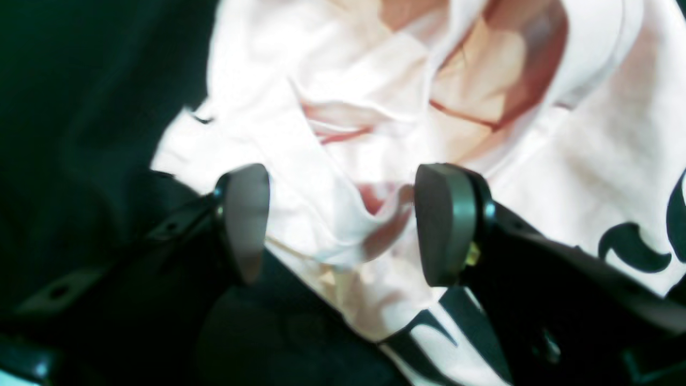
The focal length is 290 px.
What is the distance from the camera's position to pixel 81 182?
182 millimetres

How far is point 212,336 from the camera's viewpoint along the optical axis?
19.9cm

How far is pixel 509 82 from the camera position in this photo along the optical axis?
119 mm

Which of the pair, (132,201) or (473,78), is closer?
(473,78)

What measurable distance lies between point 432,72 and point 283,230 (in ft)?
0.345

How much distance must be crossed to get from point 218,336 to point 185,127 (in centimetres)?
13.9

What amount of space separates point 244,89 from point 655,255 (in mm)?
210

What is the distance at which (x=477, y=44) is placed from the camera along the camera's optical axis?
4.84 inches

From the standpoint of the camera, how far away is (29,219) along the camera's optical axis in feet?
0.652

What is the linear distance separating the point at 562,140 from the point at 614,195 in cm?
3.5

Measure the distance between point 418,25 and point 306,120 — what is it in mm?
65

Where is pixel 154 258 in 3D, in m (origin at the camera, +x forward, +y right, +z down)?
(0.066, -0.044, 0.014)

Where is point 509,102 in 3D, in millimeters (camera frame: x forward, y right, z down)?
(122, 68, -39)

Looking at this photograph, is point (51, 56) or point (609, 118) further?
point (51, 56)

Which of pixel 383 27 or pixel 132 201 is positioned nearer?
pixel 383 27

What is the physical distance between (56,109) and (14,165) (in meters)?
0.059

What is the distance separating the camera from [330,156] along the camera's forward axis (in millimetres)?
146

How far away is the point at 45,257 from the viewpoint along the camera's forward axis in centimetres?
20.4

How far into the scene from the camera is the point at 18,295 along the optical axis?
22.0 cm

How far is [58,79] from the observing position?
6.60 inches

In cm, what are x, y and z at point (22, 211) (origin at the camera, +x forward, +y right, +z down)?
(19.8, -22.7, 1.1)
